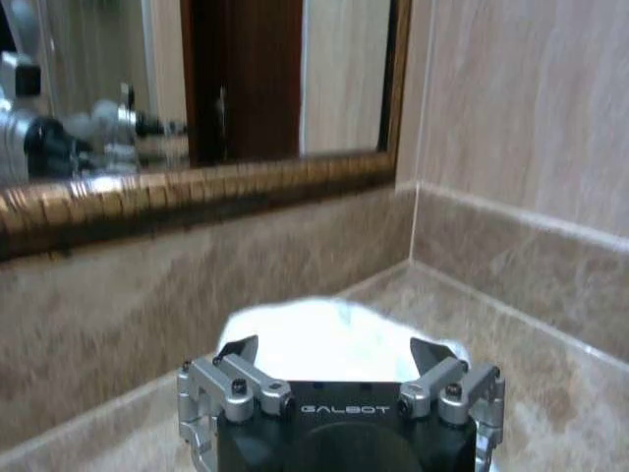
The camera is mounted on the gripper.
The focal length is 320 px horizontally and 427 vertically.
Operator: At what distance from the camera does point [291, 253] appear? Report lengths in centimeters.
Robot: The camera is 44.5 cm from point [291, 253].
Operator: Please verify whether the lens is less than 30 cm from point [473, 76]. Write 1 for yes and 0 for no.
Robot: 0
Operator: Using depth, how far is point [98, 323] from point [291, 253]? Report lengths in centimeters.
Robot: I'd say 22.7 cm.
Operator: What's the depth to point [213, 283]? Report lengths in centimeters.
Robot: 37.6 cm from the camera.
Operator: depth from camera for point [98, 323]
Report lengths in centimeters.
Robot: About 30.4 cm.
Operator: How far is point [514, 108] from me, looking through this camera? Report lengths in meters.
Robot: Point [514, 108] sits about 0.490 m away.
